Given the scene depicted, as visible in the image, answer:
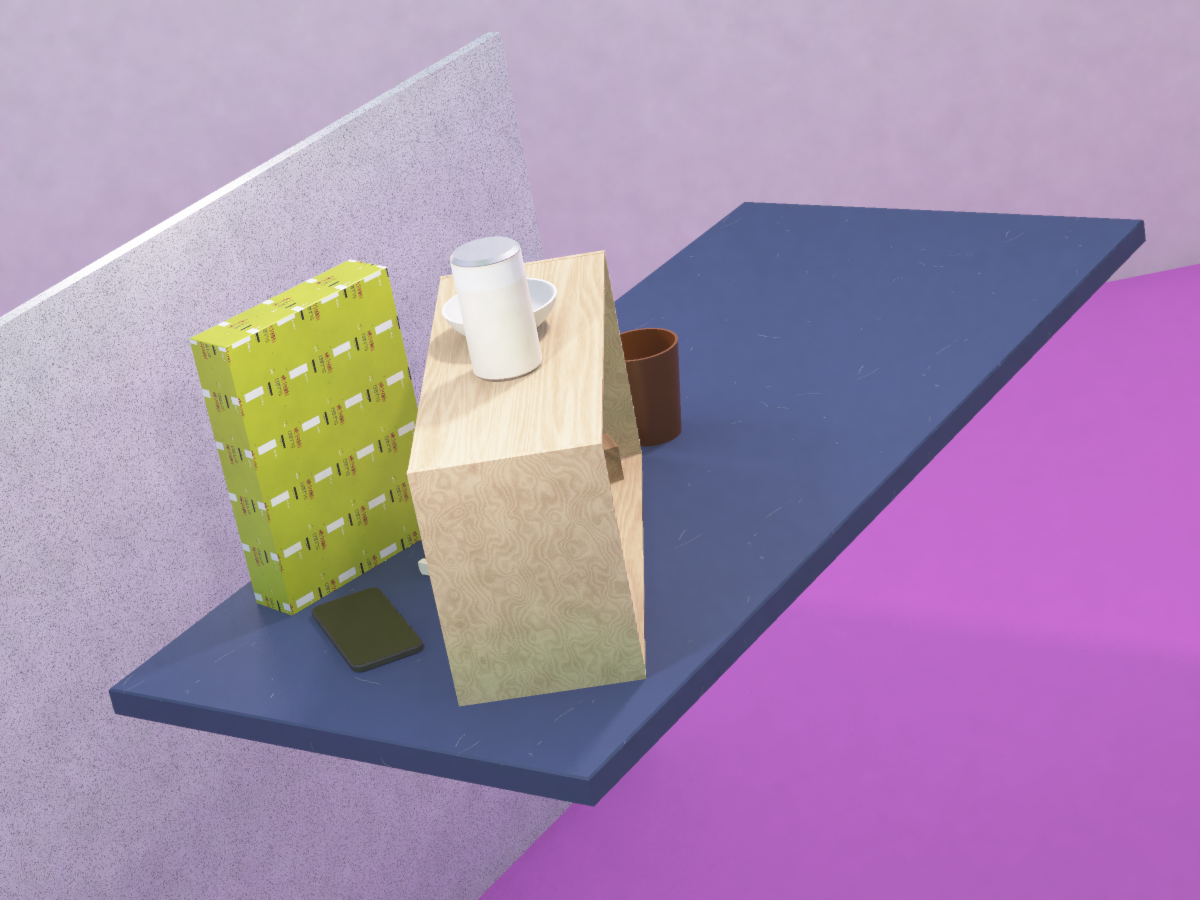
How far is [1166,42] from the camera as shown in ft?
16.980

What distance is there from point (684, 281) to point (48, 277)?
2.199 metres

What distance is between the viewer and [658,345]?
2.881 m

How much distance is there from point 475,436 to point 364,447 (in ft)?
1.065

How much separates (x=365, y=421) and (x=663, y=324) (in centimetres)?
60.3

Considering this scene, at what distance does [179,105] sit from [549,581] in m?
2.872

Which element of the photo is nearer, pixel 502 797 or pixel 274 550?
pixel 274 550

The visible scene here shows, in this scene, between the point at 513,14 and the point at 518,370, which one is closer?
the point at 518,370

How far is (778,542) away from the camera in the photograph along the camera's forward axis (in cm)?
260.7

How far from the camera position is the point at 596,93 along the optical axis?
16.743ft

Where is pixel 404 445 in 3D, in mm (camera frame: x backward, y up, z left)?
(-2710, 5, 199)

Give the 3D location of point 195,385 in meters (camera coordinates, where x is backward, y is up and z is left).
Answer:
(-3.158, 0.076, 0.480)

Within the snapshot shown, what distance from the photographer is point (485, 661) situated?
240.3 centimetres

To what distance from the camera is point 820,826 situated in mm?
3769

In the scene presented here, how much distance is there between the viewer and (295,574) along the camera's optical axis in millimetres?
2637

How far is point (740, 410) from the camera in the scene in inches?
114.40

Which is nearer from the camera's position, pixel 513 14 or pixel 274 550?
pixel 274 550
